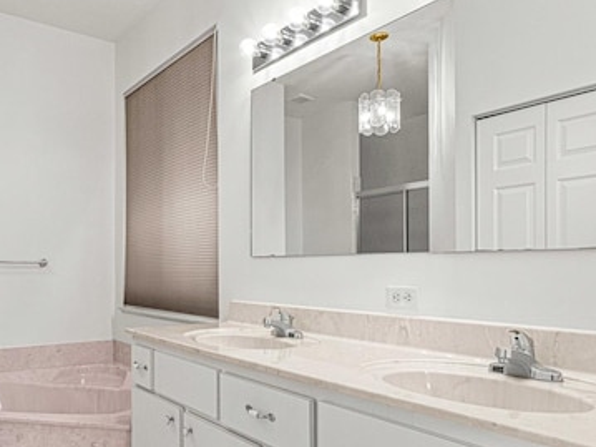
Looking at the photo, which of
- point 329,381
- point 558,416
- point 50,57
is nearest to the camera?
point 558,416

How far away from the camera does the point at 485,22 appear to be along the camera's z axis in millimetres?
1598

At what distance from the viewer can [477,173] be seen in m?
1.59

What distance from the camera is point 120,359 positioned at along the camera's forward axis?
3261 millimetres

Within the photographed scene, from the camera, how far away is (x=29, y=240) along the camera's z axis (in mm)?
3080

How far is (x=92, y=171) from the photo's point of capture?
3.39 meters

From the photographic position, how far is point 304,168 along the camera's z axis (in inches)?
84.9

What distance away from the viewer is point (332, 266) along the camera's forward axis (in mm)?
1977

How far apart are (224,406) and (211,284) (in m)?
1.10

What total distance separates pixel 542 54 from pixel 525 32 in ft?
0.26

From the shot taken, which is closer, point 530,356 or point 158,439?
point 530,356

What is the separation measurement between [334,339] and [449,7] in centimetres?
106

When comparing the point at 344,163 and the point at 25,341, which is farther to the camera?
the point at 25,341

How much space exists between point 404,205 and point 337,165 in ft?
1.17

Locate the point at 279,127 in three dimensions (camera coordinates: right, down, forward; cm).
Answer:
(-8, -38, 224)

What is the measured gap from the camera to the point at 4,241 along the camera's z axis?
2989 mm

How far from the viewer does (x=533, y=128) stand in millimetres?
1476

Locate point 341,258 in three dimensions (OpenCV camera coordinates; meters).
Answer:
(0.14, 0.13, 1.95)

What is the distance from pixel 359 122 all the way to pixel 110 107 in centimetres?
215

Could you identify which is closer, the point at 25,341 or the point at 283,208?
the point at 283,208

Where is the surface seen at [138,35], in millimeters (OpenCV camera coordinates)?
(-964, -1121, 3272)

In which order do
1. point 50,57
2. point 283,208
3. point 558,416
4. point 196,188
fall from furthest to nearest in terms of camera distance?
point 50,57, point 196,188, point 283,208, point 558,416

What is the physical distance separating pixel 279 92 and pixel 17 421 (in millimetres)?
1769
